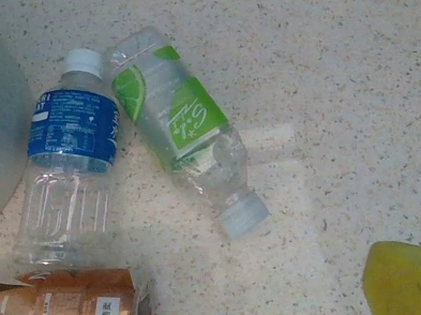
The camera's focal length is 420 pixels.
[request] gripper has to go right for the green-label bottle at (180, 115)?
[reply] Yes
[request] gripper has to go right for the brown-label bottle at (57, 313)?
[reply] No
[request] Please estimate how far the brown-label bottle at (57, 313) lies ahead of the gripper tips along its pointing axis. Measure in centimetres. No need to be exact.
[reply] 10 centimetres ahead.
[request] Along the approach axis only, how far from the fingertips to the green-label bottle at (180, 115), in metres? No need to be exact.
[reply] That'd be 0.18 metres.
